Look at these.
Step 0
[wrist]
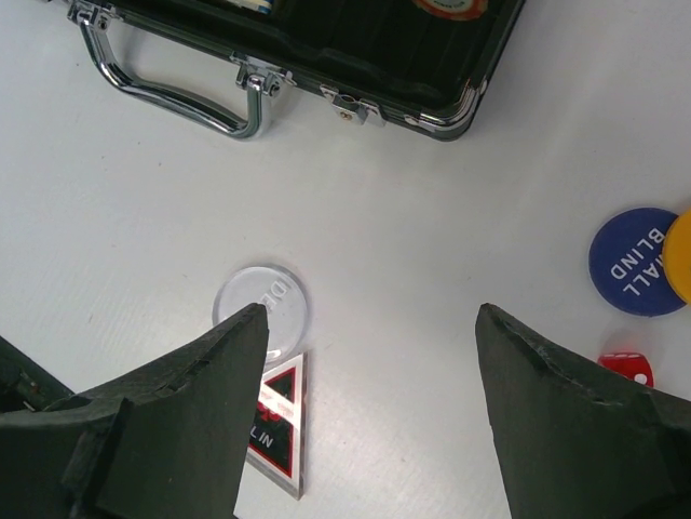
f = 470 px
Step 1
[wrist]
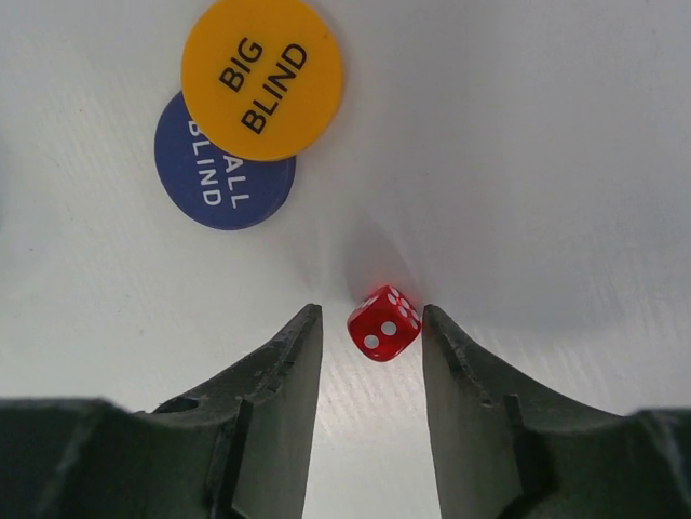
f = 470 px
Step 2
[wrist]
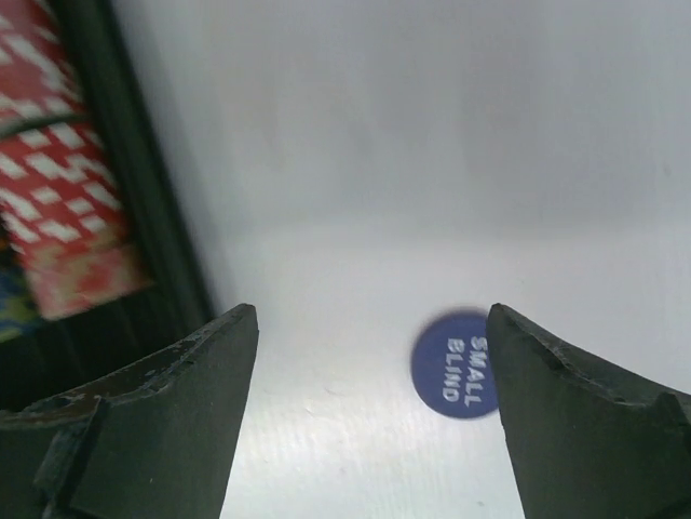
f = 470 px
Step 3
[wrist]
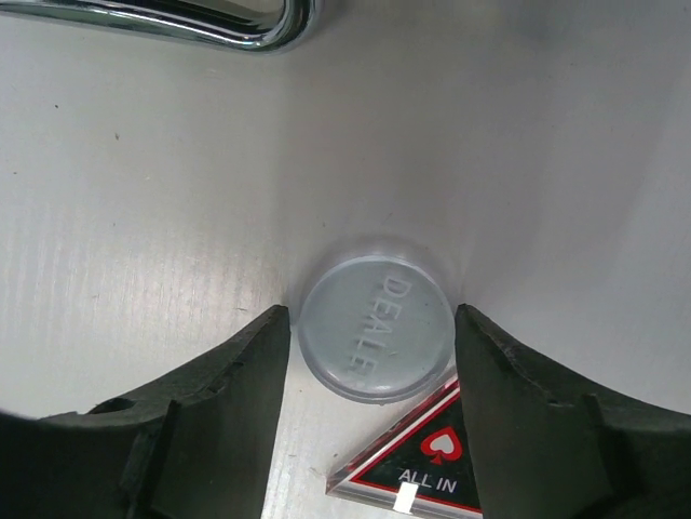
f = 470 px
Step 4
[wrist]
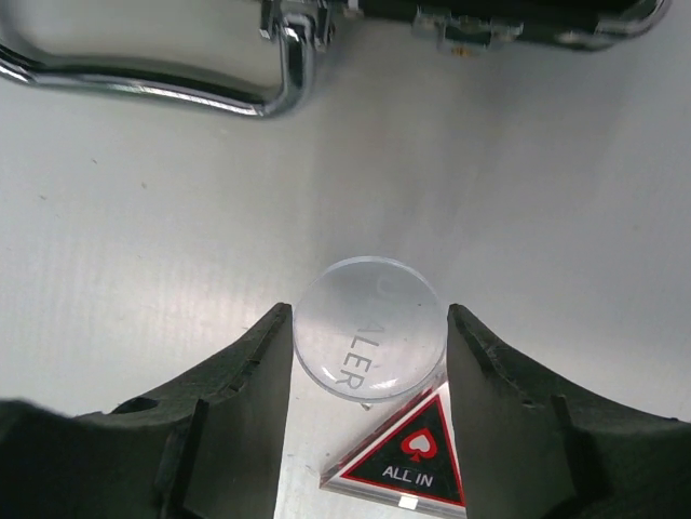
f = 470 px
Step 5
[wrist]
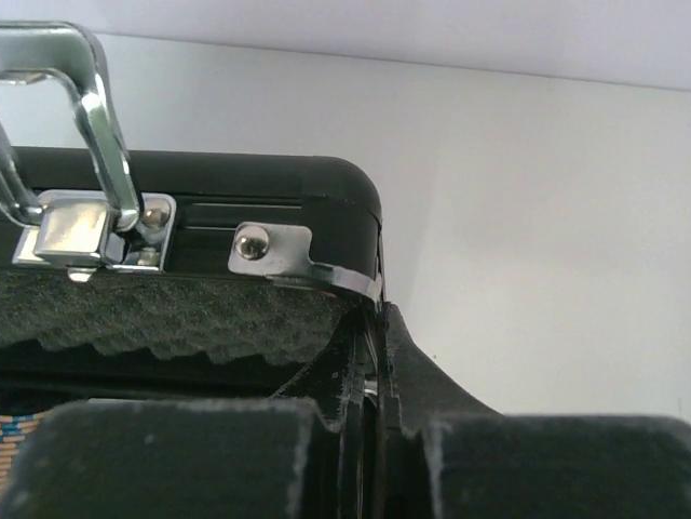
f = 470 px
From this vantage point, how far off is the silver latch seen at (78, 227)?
4.3 inches
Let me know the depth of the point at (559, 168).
13.8 inches
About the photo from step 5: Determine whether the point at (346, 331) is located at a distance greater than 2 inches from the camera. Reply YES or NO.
YES
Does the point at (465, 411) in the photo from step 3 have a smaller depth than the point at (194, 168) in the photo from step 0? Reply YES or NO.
YES
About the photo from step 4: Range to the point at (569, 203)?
6.3 inches
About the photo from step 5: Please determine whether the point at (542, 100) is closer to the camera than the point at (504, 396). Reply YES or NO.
NO
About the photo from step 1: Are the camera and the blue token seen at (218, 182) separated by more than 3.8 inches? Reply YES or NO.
YES
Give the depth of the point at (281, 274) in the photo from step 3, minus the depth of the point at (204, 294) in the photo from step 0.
-4.1 inches
